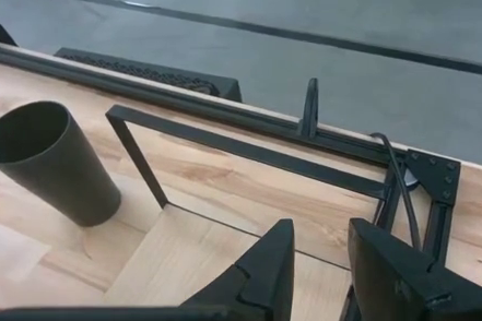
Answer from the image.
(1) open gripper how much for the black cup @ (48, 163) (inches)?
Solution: About 3 inches
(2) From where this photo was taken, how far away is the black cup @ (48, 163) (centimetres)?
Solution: About 31 centimetres
